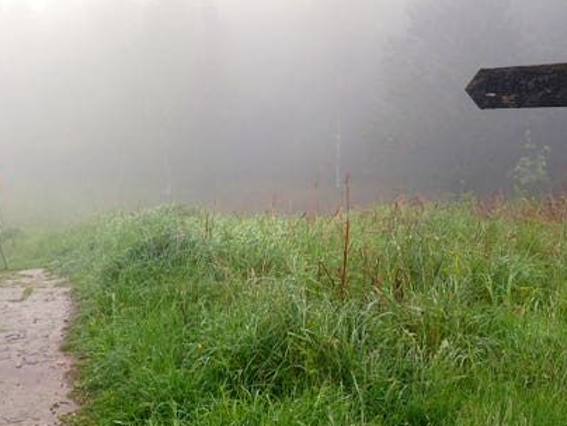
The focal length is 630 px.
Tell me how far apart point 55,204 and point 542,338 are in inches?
1081

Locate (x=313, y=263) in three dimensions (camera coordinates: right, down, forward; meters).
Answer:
(0.28, 0.48, 6.02)

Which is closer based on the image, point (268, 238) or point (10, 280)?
point (268, 238)

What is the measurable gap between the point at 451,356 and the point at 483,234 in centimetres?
320

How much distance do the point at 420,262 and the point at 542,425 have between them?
254 centimetres

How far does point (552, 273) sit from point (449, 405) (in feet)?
10.2

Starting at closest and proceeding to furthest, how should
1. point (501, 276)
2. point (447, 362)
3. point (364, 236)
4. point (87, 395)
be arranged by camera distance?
point (447, 362) < point (87, 395) < point (501, 276) < point (364, 236)

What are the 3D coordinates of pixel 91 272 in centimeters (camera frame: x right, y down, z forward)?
(-254, 78, 819)

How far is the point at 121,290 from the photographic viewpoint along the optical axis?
6.50 metres

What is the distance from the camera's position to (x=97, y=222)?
12.7 meters

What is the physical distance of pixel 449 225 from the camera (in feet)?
24.1

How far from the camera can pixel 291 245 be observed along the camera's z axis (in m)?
6.73

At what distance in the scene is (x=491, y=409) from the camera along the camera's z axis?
322 centimetres

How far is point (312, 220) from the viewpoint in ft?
26.7

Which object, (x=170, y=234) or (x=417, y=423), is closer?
(x=417, y=423)

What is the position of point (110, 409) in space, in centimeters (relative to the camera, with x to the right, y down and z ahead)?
(-120, 136, 427)

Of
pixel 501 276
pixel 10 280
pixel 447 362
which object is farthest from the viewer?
pixel 10 280

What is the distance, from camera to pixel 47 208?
27382 mm

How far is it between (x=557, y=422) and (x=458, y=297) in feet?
5.66

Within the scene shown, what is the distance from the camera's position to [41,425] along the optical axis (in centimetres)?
430

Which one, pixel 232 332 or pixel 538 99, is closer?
pixel 538 99

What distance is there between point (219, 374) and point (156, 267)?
2.73m

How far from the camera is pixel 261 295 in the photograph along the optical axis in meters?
4.78
